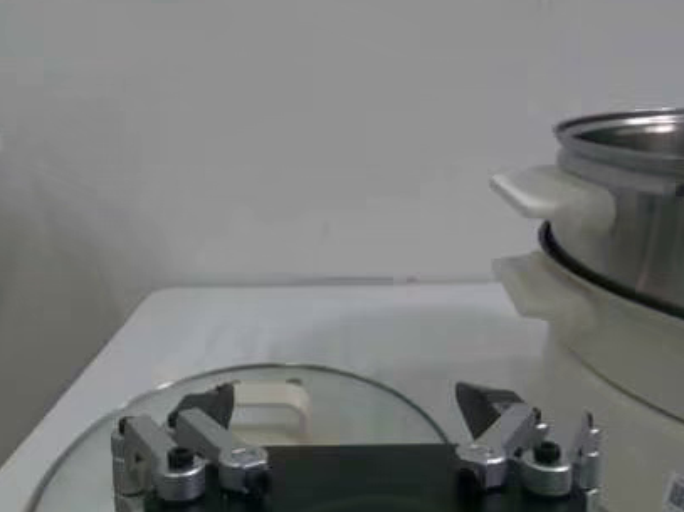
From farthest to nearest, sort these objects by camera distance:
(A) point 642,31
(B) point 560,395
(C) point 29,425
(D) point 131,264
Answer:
1. (C) point 29,425
2. (D) point 131,264
3. (A) point 642,31
4. (B) point 560,395

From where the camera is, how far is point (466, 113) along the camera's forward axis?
2.056 ft

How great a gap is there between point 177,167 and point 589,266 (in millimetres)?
489

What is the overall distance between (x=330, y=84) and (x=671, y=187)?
43.1cm

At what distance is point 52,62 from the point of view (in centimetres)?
61.2

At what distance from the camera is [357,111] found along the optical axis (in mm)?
628

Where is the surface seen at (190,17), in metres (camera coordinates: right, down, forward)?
(-0.165, -0.260, 0.596)

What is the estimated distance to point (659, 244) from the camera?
261mm

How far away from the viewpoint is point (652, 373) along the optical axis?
28.2 centimetres

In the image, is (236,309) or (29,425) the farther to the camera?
(29,425)

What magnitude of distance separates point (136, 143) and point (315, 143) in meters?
0.21

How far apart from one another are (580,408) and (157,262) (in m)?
0.53

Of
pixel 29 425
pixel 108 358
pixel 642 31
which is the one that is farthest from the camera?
pixel 29 425

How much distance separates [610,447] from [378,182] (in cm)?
40.8

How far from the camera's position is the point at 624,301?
280 millimetres

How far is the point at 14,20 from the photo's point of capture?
0.60 metres

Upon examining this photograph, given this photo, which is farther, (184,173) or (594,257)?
(184,173)

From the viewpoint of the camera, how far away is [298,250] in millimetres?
684

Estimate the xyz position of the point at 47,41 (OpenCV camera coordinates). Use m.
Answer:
(-0.331, -0.241, 0.604)

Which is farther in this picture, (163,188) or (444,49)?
(163,188)

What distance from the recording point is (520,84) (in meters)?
0.62

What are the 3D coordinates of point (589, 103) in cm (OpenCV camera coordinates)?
(27.3, -16.9, 62.3)

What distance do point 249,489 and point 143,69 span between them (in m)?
0.57
